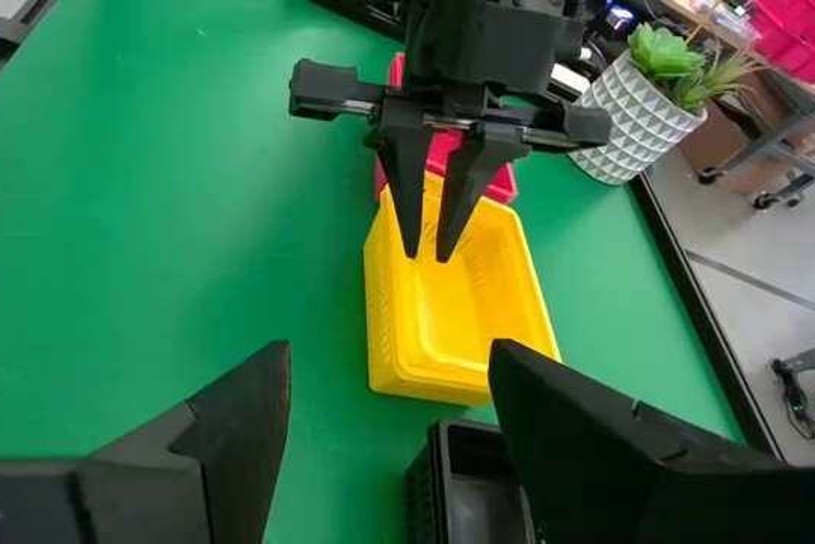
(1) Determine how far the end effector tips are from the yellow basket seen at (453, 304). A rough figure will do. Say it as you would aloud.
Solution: two hundred ninety-two millimetres
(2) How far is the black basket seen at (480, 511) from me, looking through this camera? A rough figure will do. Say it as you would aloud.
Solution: three hundred four millimetres
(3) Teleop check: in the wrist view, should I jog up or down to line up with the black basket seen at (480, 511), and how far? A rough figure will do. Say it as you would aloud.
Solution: down: one hundred eighty-nine millimetres
